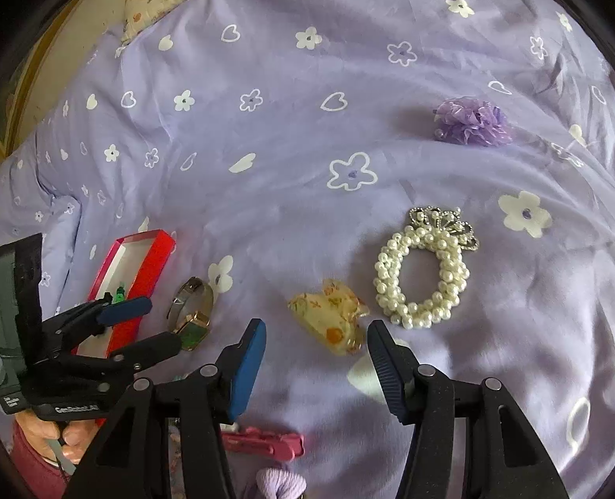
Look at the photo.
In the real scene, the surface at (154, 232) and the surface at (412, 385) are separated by 31.8 centimetres, point to point.
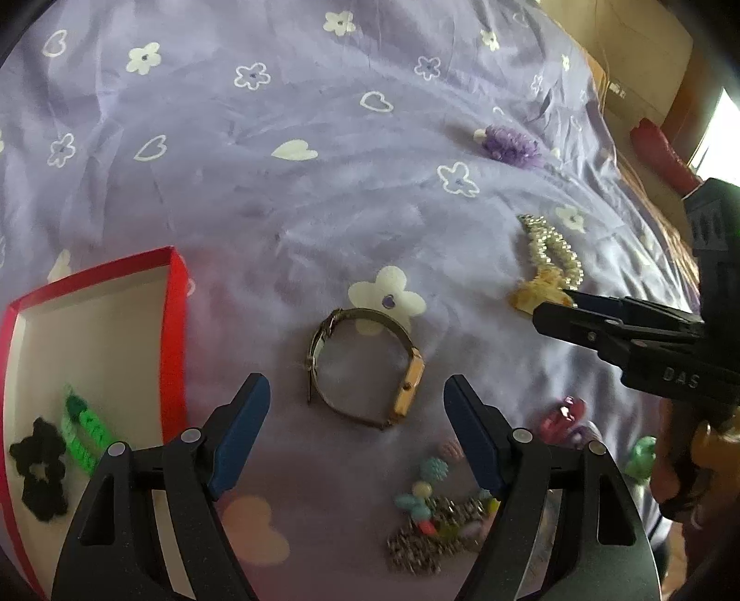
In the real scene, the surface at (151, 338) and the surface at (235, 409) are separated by 9.9 centimetres, point to point.
